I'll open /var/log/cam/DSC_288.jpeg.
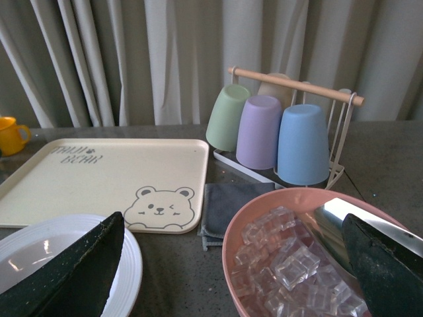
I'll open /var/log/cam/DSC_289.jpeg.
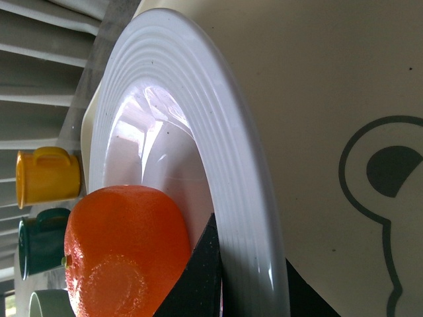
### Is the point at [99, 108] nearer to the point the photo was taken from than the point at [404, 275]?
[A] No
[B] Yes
A

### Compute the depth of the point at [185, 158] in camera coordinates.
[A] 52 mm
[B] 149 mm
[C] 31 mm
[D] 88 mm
B

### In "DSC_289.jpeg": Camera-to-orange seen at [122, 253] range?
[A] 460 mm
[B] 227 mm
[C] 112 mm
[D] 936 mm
C

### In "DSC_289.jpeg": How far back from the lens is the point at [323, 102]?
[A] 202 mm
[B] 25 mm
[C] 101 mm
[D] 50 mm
C

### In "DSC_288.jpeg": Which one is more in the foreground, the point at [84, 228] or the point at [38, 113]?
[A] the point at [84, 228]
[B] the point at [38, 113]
A

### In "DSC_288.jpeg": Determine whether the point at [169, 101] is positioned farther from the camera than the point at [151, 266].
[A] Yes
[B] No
A

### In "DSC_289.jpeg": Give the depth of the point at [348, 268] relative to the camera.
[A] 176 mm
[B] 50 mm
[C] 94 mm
C

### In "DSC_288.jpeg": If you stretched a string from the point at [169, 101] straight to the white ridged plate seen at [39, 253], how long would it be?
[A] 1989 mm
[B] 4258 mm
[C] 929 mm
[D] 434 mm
D

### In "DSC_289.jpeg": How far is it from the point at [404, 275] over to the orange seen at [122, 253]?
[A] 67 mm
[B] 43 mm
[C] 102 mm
C

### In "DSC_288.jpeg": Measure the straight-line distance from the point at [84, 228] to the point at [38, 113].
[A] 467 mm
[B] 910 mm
A

